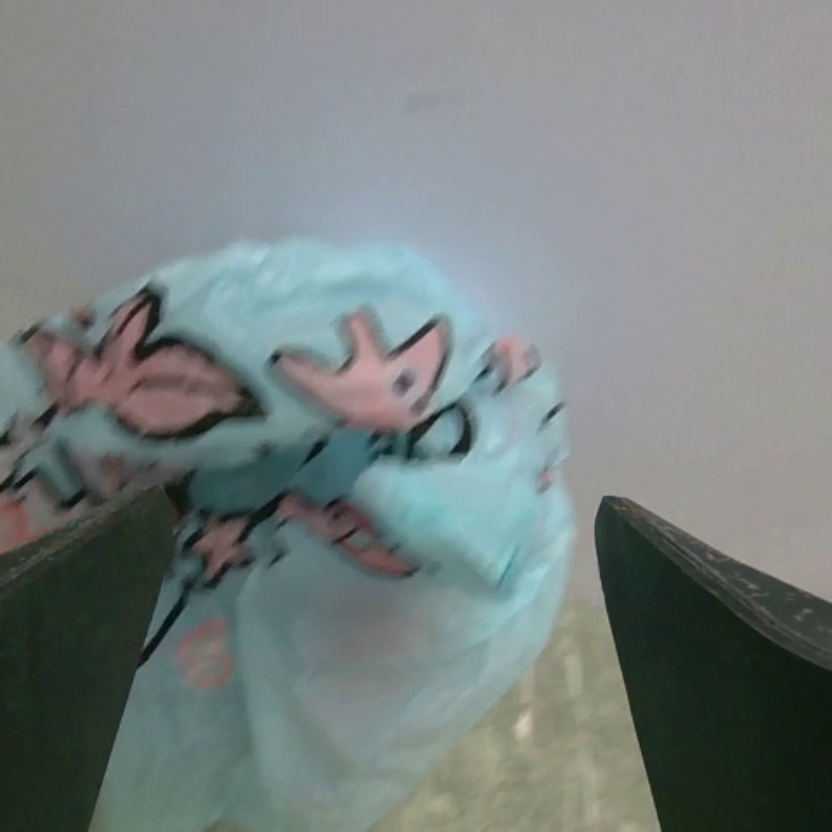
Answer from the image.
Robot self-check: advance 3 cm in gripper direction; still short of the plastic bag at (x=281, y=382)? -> yes
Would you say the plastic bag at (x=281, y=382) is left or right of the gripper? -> Left, as far as I can tell.
